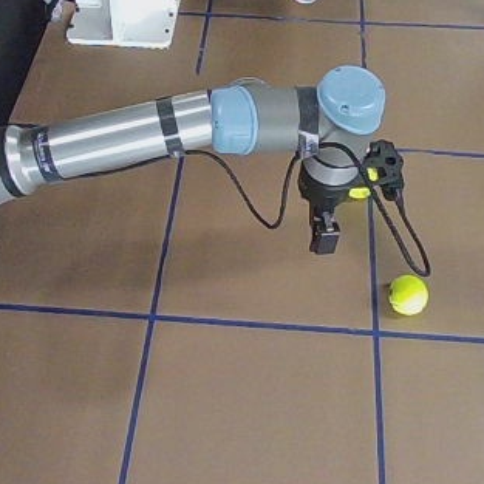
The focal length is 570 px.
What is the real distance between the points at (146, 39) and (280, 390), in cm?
87.9
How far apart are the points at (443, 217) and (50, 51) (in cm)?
99.1
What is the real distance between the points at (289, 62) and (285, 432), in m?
0.82
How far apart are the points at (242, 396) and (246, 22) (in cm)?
90.3
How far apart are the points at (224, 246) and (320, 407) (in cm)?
33.5
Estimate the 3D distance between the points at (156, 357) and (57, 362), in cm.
16.9
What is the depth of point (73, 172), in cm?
74.8
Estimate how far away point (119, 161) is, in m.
0.75
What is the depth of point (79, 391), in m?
0.95
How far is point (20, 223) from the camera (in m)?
1.13
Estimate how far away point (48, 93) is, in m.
1.32
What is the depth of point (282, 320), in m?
1.02
